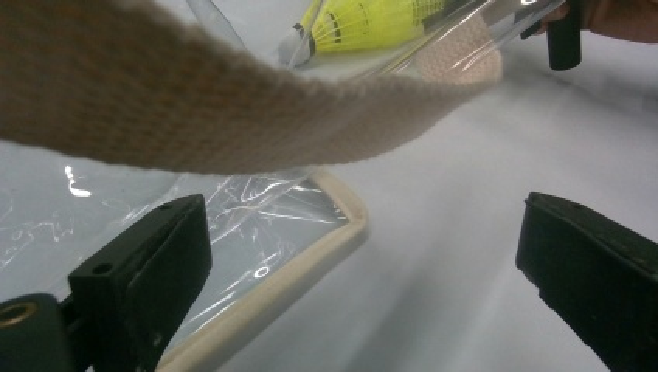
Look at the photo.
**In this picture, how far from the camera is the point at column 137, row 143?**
roughly 1.5 in

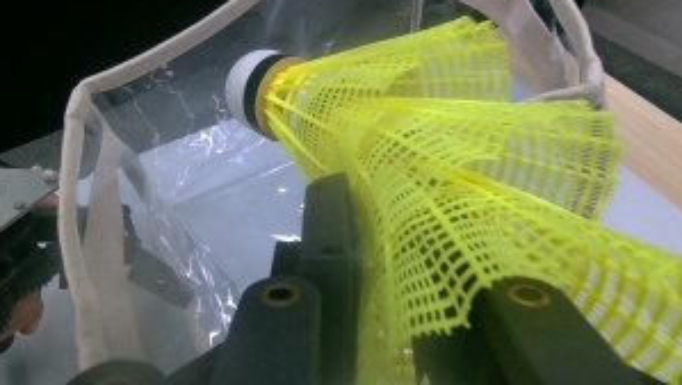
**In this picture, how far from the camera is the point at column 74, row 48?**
roughly 35.5 in

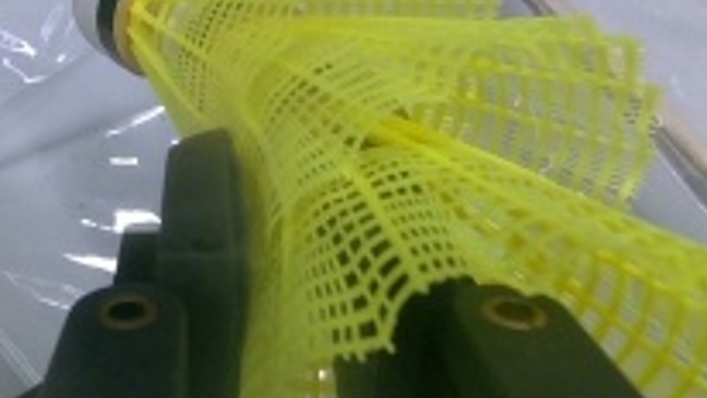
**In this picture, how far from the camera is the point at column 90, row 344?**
roughly 2.5 in

